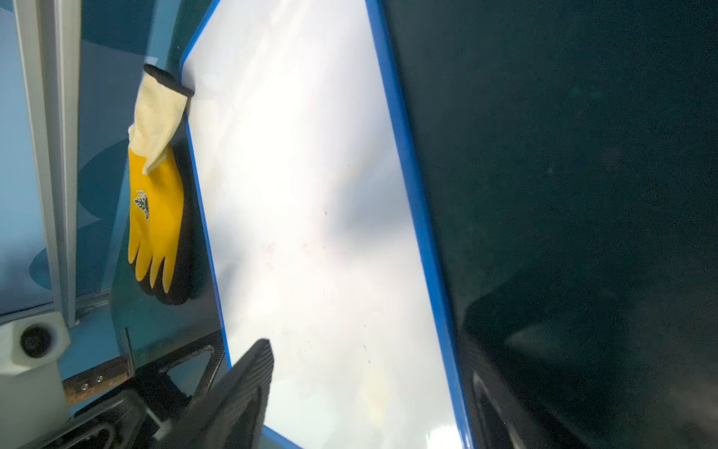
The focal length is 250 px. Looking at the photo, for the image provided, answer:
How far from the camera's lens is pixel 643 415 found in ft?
0.228

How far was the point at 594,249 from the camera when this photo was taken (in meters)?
0.072

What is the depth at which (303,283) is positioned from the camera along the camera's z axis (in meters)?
0.152

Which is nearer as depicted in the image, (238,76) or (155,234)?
(238,76)

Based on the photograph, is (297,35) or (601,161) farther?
(297,35)

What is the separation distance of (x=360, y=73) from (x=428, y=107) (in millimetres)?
37

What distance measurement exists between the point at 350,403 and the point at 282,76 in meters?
0.176

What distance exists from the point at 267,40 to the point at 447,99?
0.121m

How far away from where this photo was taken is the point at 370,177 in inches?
4.56

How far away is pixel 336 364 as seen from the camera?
5.55 inches

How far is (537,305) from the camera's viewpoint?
0.082 m

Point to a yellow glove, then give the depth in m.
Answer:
(156,217), 0.244 m

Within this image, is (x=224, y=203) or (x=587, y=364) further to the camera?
(x=224, y=203)

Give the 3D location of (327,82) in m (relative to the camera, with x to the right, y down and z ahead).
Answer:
(-0.015, -0.061, 0.126)

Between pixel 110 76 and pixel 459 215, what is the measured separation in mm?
371

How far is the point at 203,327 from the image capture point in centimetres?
26.8

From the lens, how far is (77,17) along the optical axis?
20.2 cm

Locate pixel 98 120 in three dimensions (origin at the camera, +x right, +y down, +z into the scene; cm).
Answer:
(-30.6, -10.2, 29.6)
